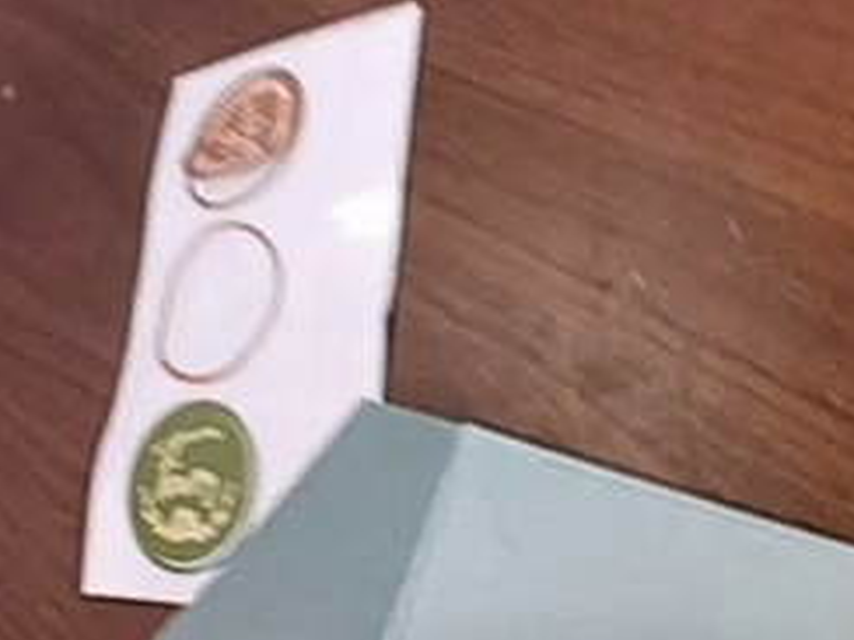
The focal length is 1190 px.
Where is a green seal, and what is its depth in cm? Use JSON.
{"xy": [197, 452], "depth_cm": 21.8}
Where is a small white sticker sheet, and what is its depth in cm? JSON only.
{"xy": [285, 155], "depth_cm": 23.2}
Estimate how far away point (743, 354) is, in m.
0.16
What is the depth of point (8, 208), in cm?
28.9
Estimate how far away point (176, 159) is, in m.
0.25
